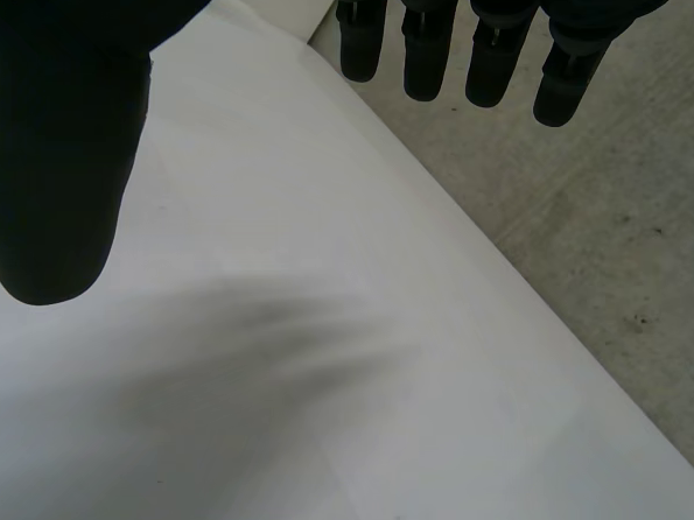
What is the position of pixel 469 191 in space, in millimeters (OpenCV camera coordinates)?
(196, -109, 741)

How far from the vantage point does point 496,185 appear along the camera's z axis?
71.6 cm

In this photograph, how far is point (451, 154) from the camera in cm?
75.6

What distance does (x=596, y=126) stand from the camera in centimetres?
64.0

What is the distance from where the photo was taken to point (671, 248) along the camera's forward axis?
23.34 inches

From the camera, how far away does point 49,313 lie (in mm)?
205

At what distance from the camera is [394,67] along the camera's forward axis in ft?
2.686

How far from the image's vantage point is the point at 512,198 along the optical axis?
2.303ft

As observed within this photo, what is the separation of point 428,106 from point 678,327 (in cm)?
48.6

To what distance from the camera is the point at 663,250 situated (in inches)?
23.54

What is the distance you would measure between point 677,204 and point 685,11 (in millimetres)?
246

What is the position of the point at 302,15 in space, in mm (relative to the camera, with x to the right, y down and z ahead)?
(-85, -468, 876)

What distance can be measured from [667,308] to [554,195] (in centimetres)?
20.8

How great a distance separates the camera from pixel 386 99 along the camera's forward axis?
82.9cm

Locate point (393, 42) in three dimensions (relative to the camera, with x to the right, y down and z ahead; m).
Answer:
(0.083, -0.387, 0.817)

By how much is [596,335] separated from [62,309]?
0.644 meters

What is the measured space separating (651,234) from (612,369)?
18.6 centimetres

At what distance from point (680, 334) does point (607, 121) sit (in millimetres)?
296
